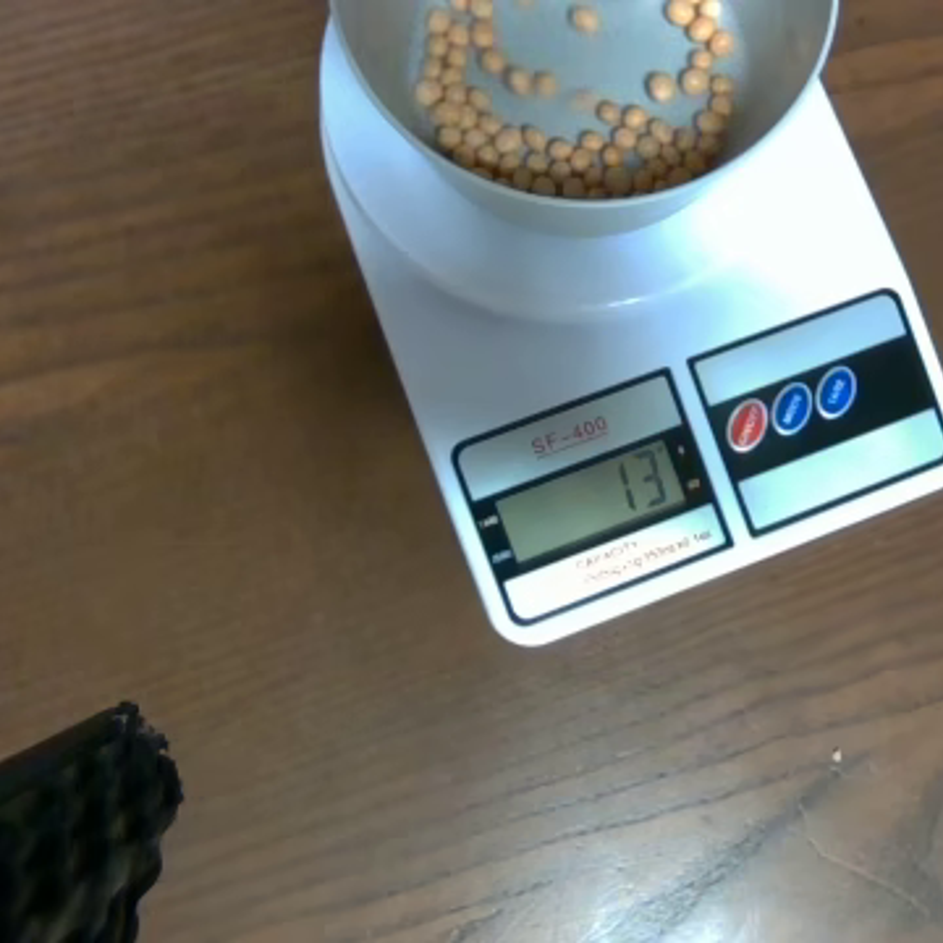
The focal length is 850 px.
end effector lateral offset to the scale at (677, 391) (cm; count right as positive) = +2.8
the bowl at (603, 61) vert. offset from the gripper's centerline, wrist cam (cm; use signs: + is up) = +7.1
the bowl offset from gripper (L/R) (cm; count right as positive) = +0.6
